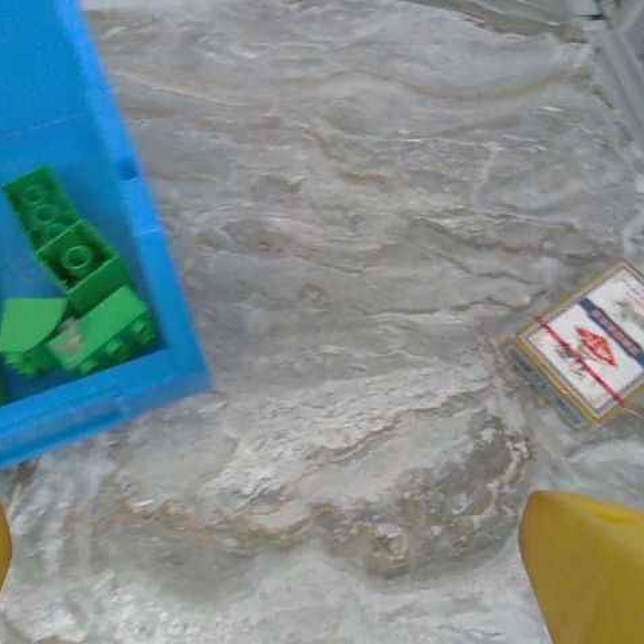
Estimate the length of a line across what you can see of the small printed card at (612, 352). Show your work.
Real size ≈ 5.6 cm
Endpoints: (566, 299), (642, 387)
Size in the image = √((642 − 566)² + (387 − 299)²) = 116 px
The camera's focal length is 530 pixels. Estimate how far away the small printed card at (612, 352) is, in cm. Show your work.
Distance = focal length × real size ÷ size in the image = 530 × 5.6 ÷ 116 = 25.6 cm
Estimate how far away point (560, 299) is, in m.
0.280
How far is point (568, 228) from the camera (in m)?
0.320
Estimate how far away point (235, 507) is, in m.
0.255
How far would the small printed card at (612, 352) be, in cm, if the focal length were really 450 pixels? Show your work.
Distance = focal length × real size ÷ size in the image = 450 × 5.6 ÷ 116 = 21.7 cm
